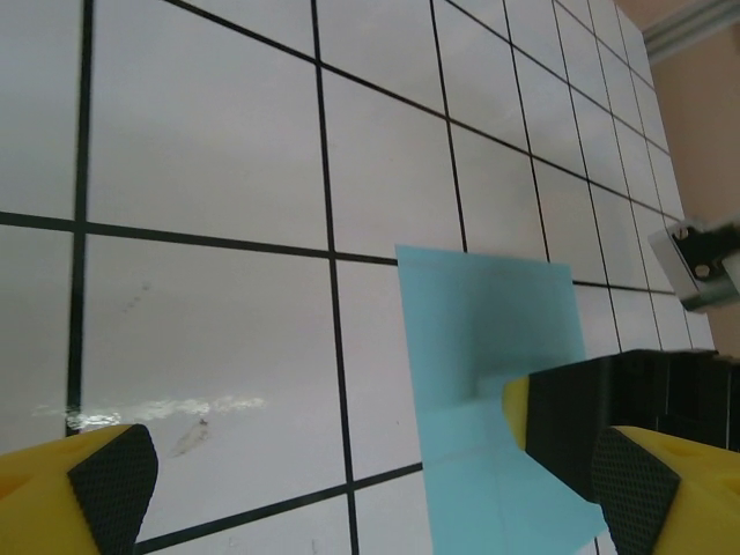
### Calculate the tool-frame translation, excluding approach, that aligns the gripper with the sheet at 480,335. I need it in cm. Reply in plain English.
The alignment correction needed for the sheet at 480,335 in gripper coordinates is 6.4cm to the right and 7.6cm down.

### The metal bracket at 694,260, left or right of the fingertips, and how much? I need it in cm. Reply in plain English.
Relative to the jaws, the side-to-side position of the metal bracket at 694,260 is 14.4cm to the right.

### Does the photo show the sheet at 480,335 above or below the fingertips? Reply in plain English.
The sheet at 480,335 appears above the fingertips in the photo.

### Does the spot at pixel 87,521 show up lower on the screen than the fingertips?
Yes.

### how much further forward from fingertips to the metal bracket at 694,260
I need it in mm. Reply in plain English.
In the pointing direction, the distance still to close between the jaws and the metal bracket at 694,260 is 118mm.

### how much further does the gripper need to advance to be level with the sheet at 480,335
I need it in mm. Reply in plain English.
For the fingertips to be even with the sheet at 480,335, the arm must advance 157mm.

